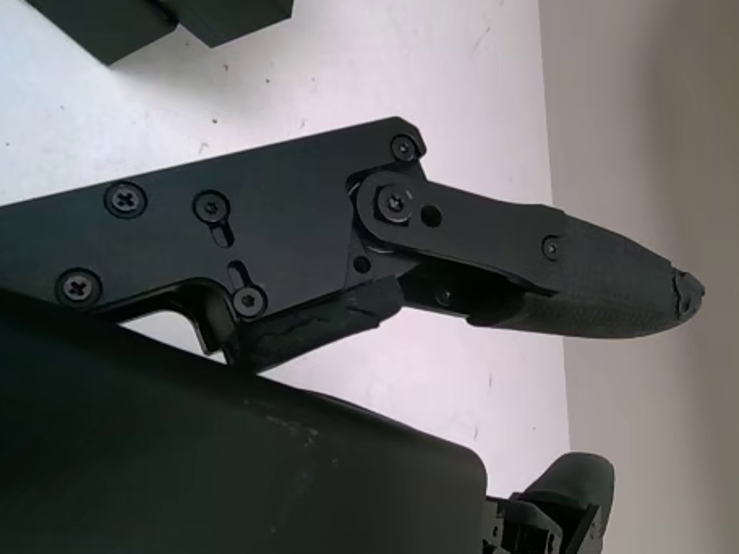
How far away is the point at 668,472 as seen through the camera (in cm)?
49.0

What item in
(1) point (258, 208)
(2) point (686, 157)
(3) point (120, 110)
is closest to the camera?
(1) point (258, 208)

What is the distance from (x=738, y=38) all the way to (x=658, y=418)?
37.9cm

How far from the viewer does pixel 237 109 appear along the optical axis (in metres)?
0.319

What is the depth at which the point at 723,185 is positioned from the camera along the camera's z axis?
548 mm

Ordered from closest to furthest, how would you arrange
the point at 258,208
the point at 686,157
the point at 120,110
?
the point at 258,208, the point at 120,110, the point at 686,157

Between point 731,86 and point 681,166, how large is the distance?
89 mm

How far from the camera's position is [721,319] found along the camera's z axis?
1.648 feet

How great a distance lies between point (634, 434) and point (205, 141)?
1.376 ft

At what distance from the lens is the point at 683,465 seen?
484 mm

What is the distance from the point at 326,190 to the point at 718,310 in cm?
51.7

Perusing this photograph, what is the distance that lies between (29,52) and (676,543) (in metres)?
0.513

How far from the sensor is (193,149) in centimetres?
29.0

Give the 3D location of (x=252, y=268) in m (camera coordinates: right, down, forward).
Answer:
(-0.014, -0.001, 0.079)

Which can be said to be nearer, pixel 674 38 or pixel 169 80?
pixel 169 80

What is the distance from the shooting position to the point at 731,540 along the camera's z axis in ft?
1.455

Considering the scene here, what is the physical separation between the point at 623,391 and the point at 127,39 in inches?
18.39

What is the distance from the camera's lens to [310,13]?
15.18 inches

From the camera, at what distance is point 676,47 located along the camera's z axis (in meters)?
0.635

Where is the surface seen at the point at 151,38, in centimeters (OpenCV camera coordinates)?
(-7.7, -8.5, 23.8)

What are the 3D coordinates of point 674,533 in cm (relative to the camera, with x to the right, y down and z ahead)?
(23.9, 20.2, 47.1)

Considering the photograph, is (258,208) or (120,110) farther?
(120,110)

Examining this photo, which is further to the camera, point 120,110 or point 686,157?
point 686,157
